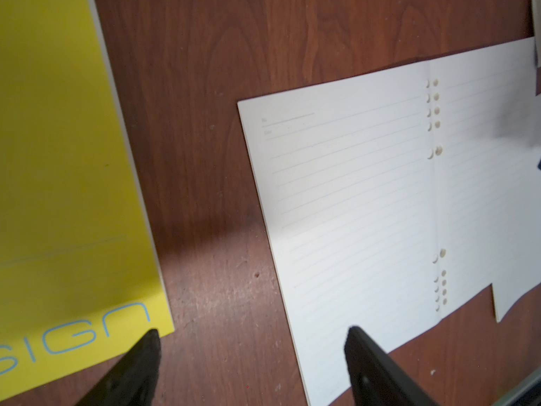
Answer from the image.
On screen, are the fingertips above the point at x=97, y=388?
yes
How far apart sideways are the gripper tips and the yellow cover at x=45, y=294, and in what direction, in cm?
left 9.6 cm
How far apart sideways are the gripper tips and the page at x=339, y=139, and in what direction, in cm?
right 5.4 cm
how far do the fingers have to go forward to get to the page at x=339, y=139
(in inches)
3.6 in
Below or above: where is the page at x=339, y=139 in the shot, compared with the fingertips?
above
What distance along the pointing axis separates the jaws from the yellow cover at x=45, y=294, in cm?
1.5 cm
